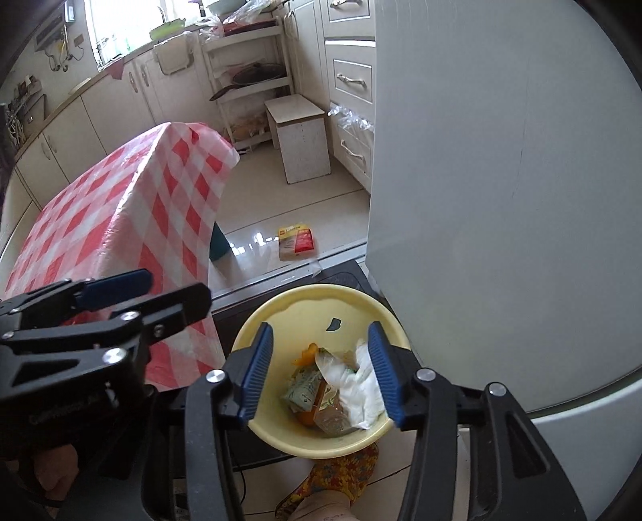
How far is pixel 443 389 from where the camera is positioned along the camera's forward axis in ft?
0.217

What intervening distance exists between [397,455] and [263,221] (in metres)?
0.770

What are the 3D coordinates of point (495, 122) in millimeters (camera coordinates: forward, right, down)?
(124, 130, -109)

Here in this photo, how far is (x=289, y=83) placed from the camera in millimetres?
916

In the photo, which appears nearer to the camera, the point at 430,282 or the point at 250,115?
the point at 430,282

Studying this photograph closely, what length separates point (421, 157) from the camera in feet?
0.746

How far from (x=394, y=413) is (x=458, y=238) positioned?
0.694ft

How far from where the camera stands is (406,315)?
0.415 metres

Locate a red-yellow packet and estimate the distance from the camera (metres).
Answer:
(295, 241), 0.703 metres

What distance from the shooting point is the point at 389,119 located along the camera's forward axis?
246mm

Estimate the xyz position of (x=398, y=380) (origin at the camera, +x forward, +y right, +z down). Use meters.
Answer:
(0.075, 0.026, 0.038)

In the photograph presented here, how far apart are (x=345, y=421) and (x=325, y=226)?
0.564 metres

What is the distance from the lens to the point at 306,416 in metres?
0.411

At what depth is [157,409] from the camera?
0.055 metres

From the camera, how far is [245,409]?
66 millimetres

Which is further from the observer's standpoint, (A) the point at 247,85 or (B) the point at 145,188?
(A) the point at 247,85

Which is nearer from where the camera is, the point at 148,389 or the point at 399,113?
the point at 148,389

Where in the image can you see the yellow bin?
(280,432)

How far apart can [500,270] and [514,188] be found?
7.8 cm
